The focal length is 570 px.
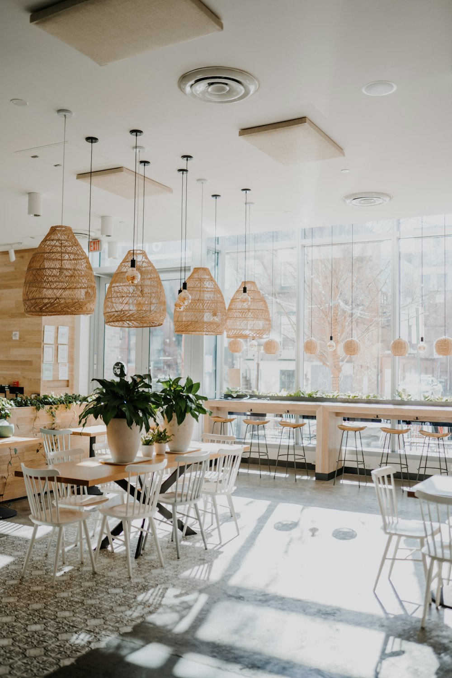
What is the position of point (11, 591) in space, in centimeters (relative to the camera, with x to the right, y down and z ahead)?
(-159, 188, 424)

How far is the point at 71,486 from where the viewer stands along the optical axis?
627 cm

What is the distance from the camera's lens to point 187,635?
11.7 feet

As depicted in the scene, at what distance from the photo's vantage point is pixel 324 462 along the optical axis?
855cm

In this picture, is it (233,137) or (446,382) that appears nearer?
(233,137)

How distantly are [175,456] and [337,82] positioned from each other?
3516mm

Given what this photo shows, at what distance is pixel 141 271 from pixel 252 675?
3.41 m

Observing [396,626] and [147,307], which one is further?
[147,307]

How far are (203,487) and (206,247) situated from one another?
5.66 meters

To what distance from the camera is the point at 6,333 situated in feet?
34.7

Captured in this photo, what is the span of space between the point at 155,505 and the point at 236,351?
18.3 feet

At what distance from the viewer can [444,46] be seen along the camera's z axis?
3.51m

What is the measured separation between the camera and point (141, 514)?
15.3 ft

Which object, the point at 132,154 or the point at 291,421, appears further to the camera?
the point at 291,421

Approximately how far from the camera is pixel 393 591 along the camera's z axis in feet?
14.3

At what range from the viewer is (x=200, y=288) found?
595 cm

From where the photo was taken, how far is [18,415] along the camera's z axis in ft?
23.1

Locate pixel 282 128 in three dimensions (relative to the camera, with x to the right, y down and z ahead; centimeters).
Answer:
(46, -171, 463)

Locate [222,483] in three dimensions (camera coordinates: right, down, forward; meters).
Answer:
(-0.03, 1.43, 5.66)

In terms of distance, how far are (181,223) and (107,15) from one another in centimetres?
505

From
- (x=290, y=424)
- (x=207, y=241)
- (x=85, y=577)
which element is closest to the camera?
(x=85, y=577)

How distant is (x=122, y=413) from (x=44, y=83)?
2736 mm

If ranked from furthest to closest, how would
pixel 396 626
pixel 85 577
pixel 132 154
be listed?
pixel 132 154, pixel 85 577, pixel 396 626
